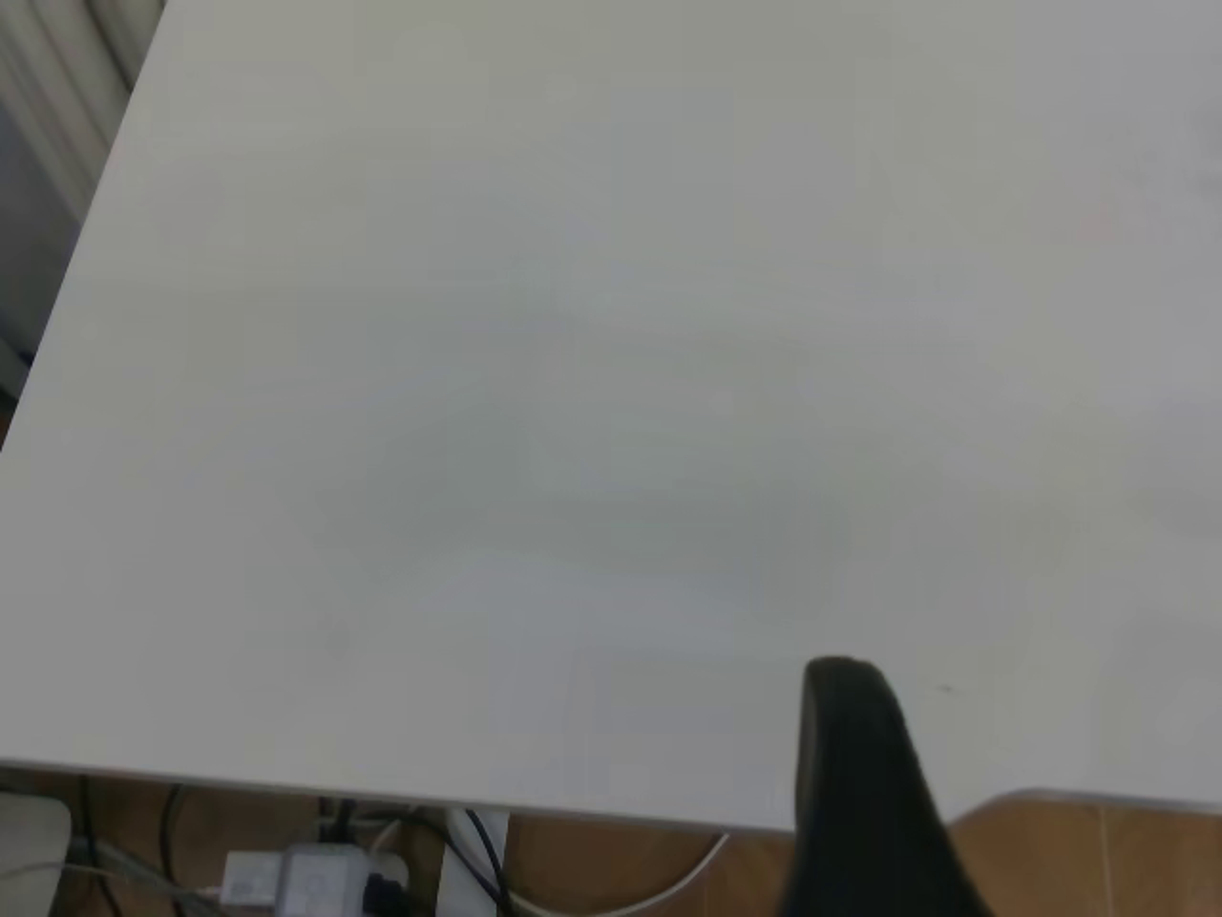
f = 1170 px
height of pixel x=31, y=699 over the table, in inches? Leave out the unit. 0.0
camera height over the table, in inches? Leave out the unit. 18.3
